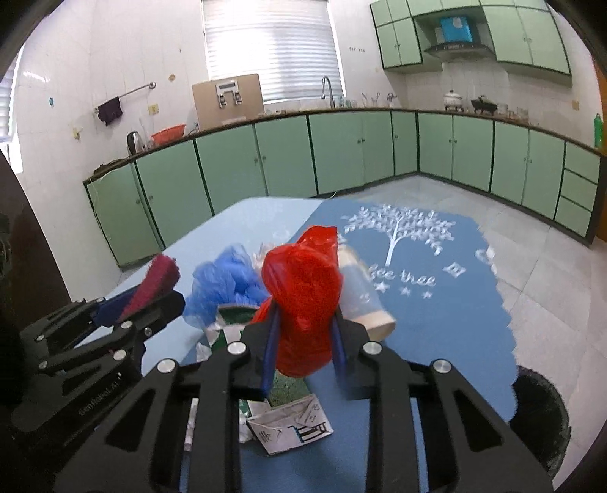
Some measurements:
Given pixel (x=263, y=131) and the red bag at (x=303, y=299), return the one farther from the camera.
Pixel (x=263, y=131)
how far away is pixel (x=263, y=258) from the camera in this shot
28.4 cm
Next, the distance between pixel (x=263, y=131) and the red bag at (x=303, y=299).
168.1 cm
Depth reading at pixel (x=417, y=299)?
23.8 cm
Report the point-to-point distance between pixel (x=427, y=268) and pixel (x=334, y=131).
176.0 cm
